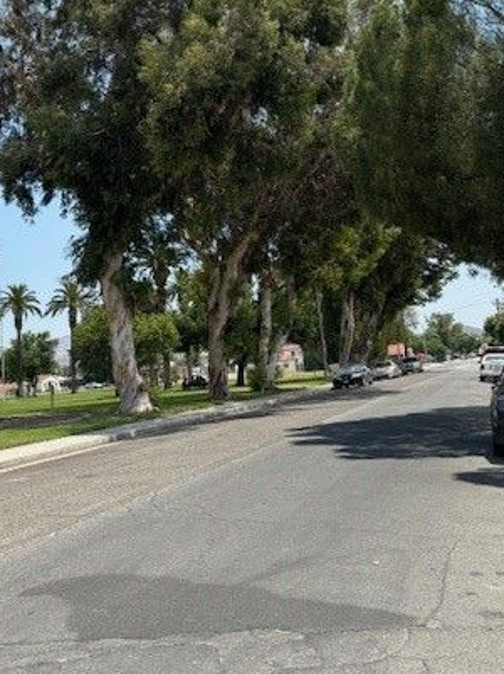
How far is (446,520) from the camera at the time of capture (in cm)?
979

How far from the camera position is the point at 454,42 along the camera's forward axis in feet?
59.2

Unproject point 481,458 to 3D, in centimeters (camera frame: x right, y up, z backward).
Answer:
(349, -183, -1531)

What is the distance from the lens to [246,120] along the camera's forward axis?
30351 millimetres

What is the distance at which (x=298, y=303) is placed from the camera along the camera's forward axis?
64.3 meters

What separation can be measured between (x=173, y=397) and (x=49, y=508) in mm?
40866

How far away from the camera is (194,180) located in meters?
32.9

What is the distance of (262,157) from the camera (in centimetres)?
3080

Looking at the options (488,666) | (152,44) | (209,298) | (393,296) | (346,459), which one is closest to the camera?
(488,666)

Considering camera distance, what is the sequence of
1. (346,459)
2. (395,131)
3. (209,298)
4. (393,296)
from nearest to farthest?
1. (346,459)
2. (395,131)
3. (209,298)
4. (393,296)

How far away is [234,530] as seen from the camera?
9502mm

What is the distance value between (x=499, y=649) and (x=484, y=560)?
90.8 inches

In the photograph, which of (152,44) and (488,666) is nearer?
(488,666)

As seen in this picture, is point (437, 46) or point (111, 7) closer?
point (437, 46)

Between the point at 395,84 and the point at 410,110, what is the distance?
1.98 feet

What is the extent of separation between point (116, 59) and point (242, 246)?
445 inches

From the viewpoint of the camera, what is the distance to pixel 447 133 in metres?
18.5

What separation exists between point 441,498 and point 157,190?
2184cm

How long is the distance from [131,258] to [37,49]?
25.5ft

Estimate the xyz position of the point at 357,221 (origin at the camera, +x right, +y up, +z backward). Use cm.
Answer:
(444, 492, -4159)

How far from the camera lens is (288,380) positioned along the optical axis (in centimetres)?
7902

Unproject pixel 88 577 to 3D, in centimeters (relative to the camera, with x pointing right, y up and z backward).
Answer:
(-125, -182, -760)
